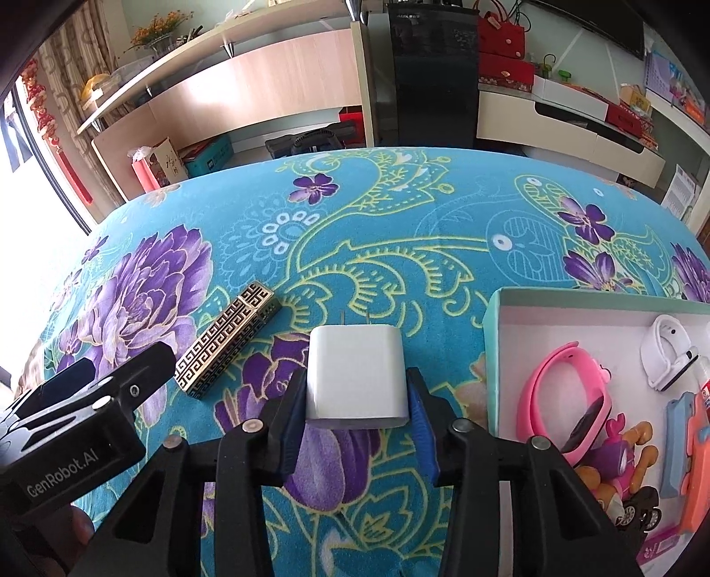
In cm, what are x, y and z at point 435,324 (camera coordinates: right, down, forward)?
(4.4, 1.1, 14.4)

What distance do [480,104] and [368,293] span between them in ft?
3.71

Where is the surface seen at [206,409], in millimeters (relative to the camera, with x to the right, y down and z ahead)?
(-85, 60, 132)

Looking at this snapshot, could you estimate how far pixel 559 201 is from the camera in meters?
0.18

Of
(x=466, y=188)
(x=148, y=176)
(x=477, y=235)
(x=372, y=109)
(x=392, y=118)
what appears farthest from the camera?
(x=392, y=118)

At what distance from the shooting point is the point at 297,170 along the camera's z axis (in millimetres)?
240

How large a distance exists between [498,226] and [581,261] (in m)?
0.07

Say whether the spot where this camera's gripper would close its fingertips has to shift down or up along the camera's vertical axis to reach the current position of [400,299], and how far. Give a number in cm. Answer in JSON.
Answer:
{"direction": "up", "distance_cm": 4.0}

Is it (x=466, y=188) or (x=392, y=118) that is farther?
(x=392, y=118)

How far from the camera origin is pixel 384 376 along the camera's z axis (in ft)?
0.34

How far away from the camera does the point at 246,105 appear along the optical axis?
0.99 m

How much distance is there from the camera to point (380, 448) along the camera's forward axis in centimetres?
11.4

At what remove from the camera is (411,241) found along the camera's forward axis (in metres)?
0.17

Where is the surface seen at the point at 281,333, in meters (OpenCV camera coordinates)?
(-0.042, 0.016, 0.155)

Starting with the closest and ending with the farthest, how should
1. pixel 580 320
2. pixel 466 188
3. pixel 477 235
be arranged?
pixel 580 320
pixel 477 235
pixel 466 188

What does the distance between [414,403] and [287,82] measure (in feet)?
4.45

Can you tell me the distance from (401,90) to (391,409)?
3.663 ft

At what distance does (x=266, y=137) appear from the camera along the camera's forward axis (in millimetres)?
1314

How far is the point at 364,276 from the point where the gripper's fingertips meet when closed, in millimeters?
65

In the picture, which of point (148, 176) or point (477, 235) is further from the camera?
point (148, 176)

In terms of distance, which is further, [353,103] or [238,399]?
[353,103]

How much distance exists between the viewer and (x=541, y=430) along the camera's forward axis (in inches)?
3.46

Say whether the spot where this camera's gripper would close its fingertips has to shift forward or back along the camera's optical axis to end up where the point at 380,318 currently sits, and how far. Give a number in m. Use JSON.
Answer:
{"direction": "forward", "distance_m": 0.022}

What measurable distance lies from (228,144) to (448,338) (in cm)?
173.6

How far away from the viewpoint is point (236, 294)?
0.563 ft

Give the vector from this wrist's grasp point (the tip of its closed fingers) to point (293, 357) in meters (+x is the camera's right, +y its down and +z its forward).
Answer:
(-0.035, -0.008, 0.017)

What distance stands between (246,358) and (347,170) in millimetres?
182
